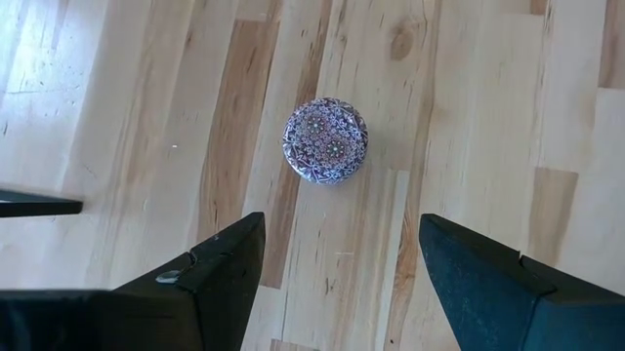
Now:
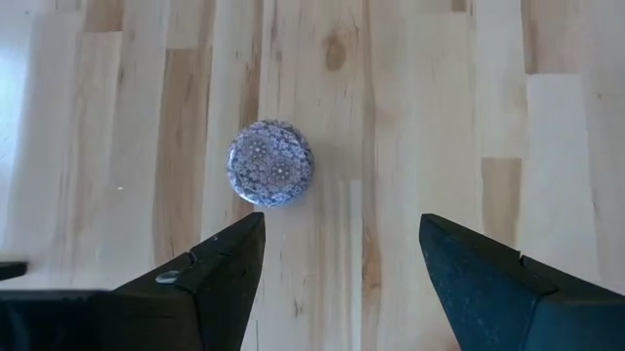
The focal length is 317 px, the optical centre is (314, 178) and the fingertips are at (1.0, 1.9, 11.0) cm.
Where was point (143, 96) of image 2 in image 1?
[207, 62]
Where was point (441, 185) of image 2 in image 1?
[490, 189]
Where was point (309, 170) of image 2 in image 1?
[363, 152]
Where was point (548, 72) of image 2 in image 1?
[620, 88]
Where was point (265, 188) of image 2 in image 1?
[318, 163]
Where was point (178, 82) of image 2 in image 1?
[242, 52]
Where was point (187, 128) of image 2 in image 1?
[245, 97]
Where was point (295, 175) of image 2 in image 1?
[349, 155]
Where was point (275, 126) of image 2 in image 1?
[336, 105]
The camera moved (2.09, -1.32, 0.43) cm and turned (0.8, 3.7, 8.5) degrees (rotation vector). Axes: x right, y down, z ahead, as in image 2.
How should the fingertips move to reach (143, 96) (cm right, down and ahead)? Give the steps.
In image 1: (207, 62)
Lens distortion: small
Corrected for the turn = (207, 62) rotated by (-0.8, -3.7, -8.5) degrees = (168, 83)
Parallax in x = 168 - 143 = 25 px
Pixels from centre = 168 - 314 = -146 px
Depth = (focal length · move right - pixels from centre · move ahead) / parallax = (317 · 2.09 - (-146) · 0.43) / 25 = (662.53 - (-62.78)) / 25 = 725.31 / 25 = 29.0 cm
Right of the camera ≈ -15.9 cm
Down from the camera ≈ -7.7 cm
From the fingertips = (right, down, depth) - fingertips = (-15.9, -7.7, 29.0) - (1.0, 1.9, 11.0) = (-16.9, -9.6, 18.0) cm
Between the fingers? no
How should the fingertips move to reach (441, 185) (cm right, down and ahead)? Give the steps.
In image 1: (490, 189)
Lens distortion: small
Corrected for the turn = (490, 189) rotated by (-0.8, -3.7, -8.5) degrees = (464, 169)
Parallax in x = 464 - 441 = 23 px
Pixels from centre = 464 - 314 = 150 px
Depth = (focal length · move right - pixels from centre · move ahead) / parallax = (317 · 2.09 - 150 · 0.43) / 23 = (662.53 - 64.5) / 23 = 598.03 / 23 = 26.0 cm
Right of the camera = (x - centre x) · depth / focal length = (441 - 314) · 26.0 / 317 = 10.4 cm
Down from the camera = (y - centre y) · depth / focal length = (185 - 178) · 26.0 / 317 = 0.6 cm
From the fingertips = (right, down, depth) - fingertips = (10.4, 0.6, 26.0) - (1.0, 1.9, 11.0) = (9.4, -1.3, 15.0) cm
Between the fingers? no
